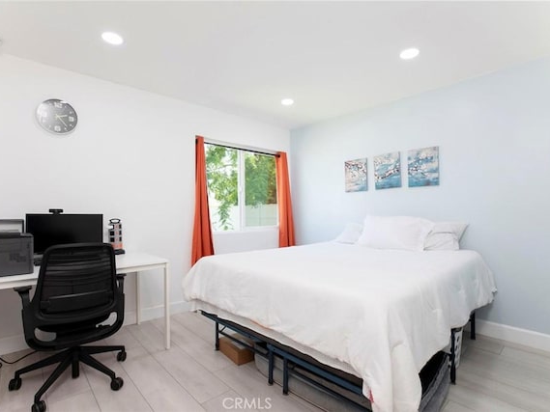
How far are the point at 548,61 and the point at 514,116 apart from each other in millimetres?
474

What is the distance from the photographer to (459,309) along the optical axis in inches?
78.8

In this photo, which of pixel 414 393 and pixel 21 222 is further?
pixel 21 222

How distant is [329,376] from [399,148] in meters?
2.73

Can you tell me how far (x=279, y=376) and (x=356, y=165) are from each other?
8.98ft

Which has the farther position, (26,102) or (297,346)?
(26,102)

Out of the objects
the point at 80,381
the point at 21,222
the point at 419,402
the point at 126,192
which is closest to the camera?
the point at 419,402

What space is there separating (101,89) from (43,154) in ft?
2.77

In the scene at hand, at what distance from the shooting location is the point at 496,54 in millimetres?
2507

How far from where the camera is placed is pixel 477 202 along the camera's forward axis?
292 cm

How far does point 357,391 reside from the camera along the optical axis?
4.89ft

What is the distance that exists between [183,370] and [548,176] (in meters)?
3.33

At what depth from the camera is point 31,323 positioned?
1.70 meters

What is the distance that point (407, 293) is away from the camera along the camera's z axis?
1.52 meters

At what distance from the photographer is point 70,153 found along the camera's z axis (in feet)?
8.75

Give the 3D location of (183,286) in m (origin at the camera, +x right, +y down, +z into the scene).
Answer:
(-0.79, 0.69, 2.49)

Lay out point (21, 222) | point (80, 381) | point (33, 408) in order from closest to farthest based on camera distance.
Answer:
point (33, 408) → point (80, 381) → point (21, 222)

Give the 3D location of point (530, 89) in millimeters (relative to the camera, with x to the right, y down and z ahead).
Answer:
(2218, -1019, 2635)

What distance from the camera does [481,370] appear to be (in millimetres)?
2202

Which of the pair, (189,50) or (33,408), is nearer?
(33,408)

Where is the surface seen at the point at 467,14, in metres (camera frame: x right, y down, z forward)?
(1.27, -1.27, 1.99)

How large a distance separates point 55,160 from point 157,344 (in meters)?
1.88

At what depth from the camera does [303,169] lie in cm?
456
